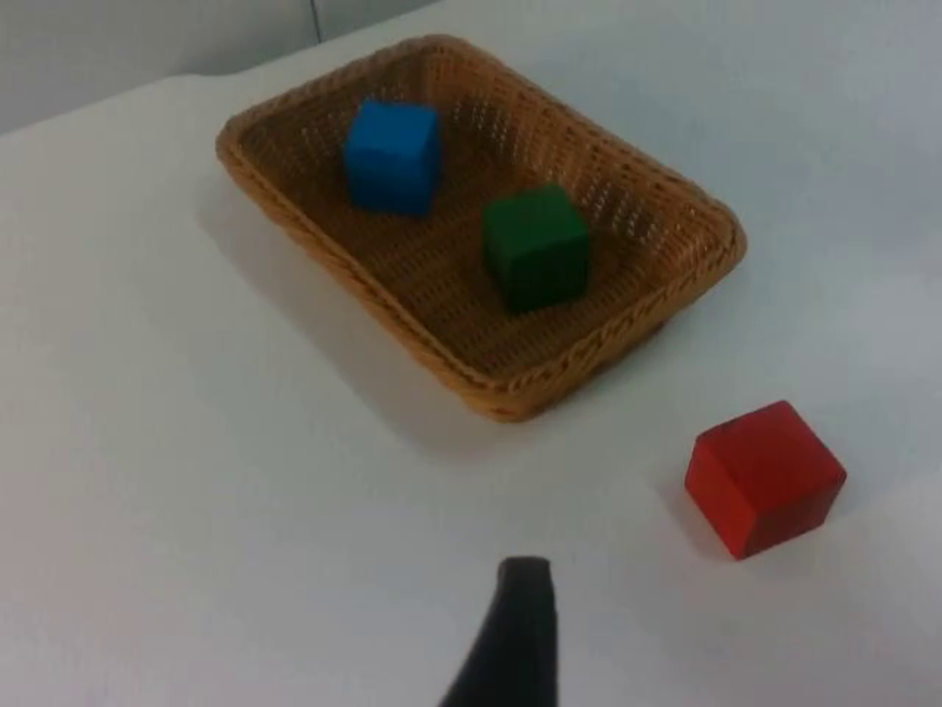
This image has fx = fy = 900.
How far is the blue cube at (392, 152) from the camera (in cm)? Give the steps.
Physical size ≈ 6.7 cm
Edge pixels: (386, 211), (398, 104)
Size in pixels = √((398 − 386)² + (211 − 104)²) = 108 px
Distance = focal length × physical size / size in pixels = 900 × 6.7 / 108 = 55.8 cm
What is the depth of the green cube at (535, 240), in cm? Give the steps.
Physical size ≈ 6.6 cm
Edge pixels: (524, 193), (551, 304)
Size in pixels = √((551 − 524)² + (304 − 193)²) = 114 px
Distance = focal length × physical size / size in pixels = 900 × 6.6 / 114 = 52.1 cm
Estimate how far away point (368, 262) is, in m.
0.563
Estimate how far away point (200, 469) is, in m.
0.482
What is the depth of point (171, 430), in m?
0.499
